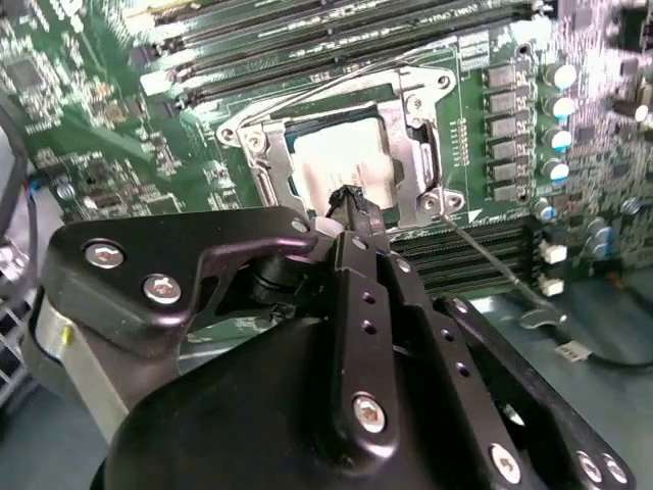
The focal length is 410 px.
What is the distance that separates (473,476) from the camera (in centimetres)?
6.3

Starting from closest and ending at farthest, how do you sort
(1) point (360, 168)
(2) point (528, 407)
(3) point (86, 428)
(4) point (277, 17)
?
(2) point (528, 407)
(4) point (277, 17)
(1) point (360, 168)
(3) point (86, 428)

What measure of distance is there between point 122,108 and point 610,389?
242 mm

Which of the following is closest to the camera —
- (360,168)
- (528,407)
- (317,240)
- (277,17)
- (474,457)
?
(474,457)

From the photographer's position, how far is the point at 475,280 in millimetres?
218

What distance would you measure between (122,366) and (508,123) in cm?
16.5

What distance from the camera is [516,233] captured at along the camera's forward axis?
0.200 meters

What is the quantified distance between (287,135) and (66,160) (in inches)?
4.21

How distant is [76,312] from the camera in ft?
0.232

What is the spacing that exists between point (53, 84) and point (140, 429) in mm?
174

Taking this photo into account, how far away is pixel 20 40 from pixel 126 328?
161 millimetres

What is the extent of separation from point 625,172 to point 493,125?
7.2 cm

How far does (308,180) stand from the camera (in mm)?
183

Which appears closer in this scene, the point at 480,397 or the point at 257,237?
the point at 480,397

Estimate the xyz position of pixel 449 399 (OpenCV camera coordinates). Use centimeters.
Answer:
(2.4, 3.0, 7.7)

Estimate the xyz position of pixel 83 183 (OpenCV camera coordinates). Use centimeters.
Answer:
(-11.8, -2.9, 19.5)

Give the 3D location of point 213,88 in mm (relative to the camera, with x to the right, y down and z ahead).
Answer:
(-46, -64, 167)

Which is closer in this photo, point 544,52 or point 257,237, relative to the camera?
point 257,237

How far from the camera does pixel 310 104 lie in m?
0.171

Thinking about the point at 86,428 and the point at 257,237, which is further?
the point at 86,428

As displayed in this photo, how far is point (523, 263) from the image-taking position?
20.7 centimetres

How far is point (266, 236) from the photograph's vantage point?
104 millimetres

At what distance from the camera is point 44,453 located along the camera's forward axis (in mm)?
211
